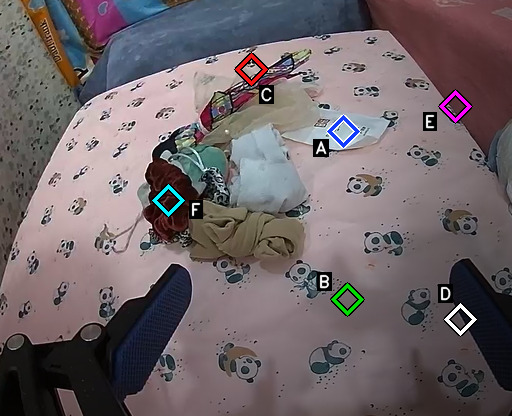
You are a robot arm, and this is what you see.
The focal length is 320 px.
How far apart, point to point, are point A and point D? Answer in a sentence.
It's about 23.2 centimetres.
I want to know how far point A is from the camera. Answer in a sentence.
It's roughly 33.7 centimetres from the lens.
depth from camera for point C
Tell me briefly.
48.9 centimetres or so.
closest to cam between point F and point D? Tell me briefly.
Closer: point D
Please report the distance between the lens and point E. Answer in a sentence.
Point E sits about 52.8 centimetres away.
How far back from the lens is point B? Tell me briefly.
24.6 centimetres or so.
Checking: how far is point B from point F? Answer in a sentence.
The distance is about 17.7 centimetres.
